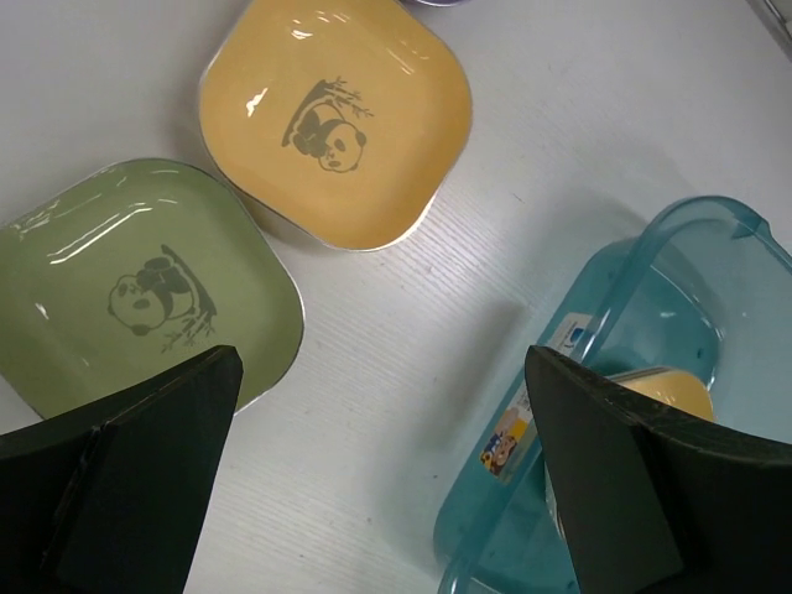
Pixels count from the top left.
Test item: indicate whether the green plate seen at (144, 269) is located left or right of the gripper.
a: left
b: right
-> a
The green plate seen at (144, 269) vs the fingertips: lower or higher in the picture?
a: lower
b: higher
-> b
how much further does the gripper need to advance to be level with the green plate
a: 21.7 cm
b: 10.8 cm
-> b
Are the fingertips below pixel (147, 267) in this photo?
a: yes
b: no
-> a
